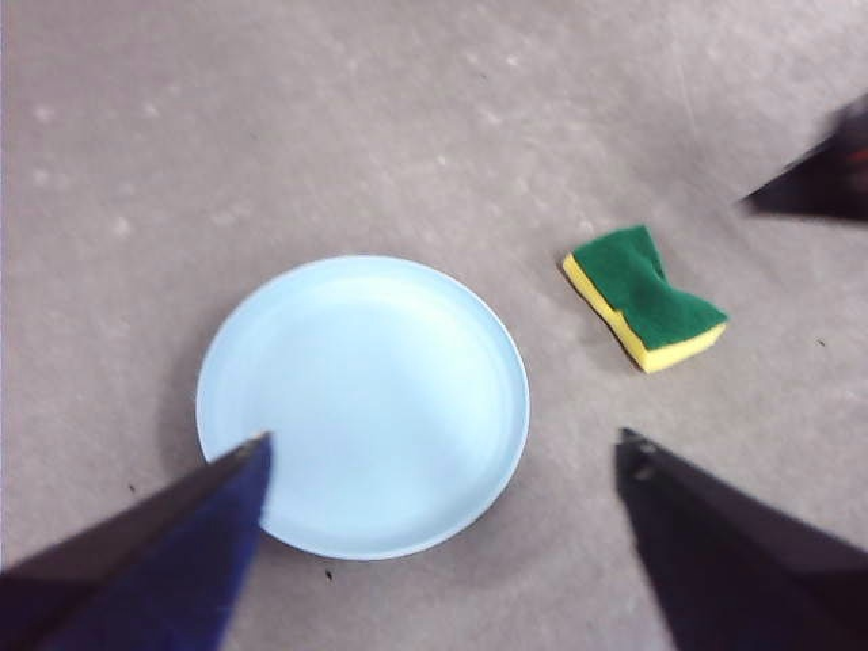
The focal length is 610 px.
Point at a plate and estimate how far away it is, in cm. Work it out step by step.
Location: (362, 403)
Endpoints: (265, 285), (467, 525)
Size in pixels = √((467 − 265)² + (525 − 285)²) = 314 px
Actual size ≈ 19.9 cm
Distance from the camera = focal length × actual size / size in pixels = 610 × 19.9 / 314 = 38.7 cm
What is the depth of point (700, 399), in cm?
42.9
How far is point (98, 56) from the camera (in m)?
0.541
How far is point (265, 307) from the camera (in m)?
0.403
